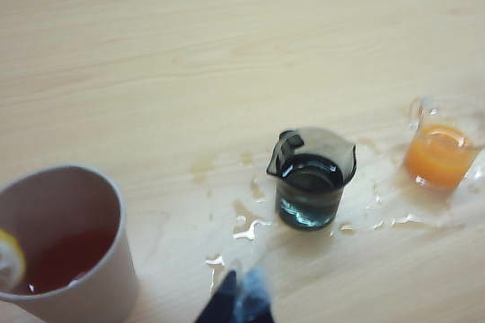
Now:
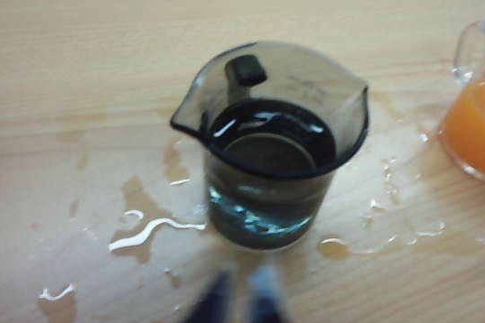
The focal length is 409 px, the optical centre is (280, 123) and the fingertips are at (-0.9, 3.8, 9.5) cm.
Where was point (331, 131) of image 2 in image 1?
[340, 168]
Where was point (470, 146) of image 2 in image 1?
[420, 169]
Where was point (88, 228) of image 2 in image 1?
[220, 226]
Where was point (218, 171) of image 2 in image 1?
[289, 192]
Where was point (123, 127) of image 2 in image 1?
[225, 172]
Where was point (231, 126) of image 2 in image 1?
[289, 169]
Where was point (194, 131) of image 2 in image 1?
[275, 174]
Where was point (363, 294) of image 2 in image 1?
[365, 250]
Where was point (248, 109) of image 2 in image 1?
[296, 160]
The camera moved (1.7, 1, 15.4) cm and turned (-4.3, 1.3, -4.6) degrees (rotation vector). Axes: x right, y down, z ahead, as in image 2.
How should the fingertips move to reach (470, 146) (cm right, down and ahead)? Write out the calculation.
Same point in image 1: (420, 169)
Lens distortion: small
Without the rotation = (420, 169) rotated by (4.3, -1.3, 4.6) degrees = (406, 148)
Disparity in x = 406 - 470 = -64 px
Pixels from centre = 406 - 280 = 126 px
Depth = (focal length * move right - pixels from centre * move ahead) / disparity = (409 * 1.7 - 126 * 15.4) / (-64) = (695.3 - 1940.4) / (-64) = -1245.1 / (-64) = 19.5 cm
Right of the camera = (x - centre x) * depth / focal length = (470 - 280) * 19.5 / 409 = 9.1 cm
Down from the camera = (y - centre y) * depth / focal length = (146 - 123) * 19.5 / 409 = 1.1 cm
Offset = (right, down, depth) - fingertips = (9.1, 1.1, 19.5) - (-0.9, 3.8, 9.5) = (10.0, -2.7, 10.0) cm
Between the fingers? no
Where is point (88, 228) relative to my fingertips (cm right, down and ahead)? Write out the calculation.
Same point in image 1: (220, 226)
Lens distortion: small
Without the rotation = (220, 226) rotated by (4.3, -1.3, 4.6) degrees = (205, 189)
Disparity in x = 205 - 88 = 117 px
Pixels from centre = 205 - 280 = -75 px
Depth = (focal length * move right - pixels from centre * move ahead) / disparity = (409 * 1.7 - (-75) * 15.4) / 117 = (695.3 - (-1155)) / 117 = 1850.3 / 117 = 15.8 cm
Right of the camera = (x - centre x) * depth / focal length = (88 - 280) * 15.8 / 409 = -7.4 cm
Down from the camera = (y - centre y) * depth / focal length = (228 - 123) * 15.8 / 409 = 4.1 cm
Offset = (right, down, depth) - fingertips = (-7.4, 4.1, 15.8) - (-0.9, 3.8, 9.5) = (-6.5, 0.3, 6.3) cm
Between the fingers? no
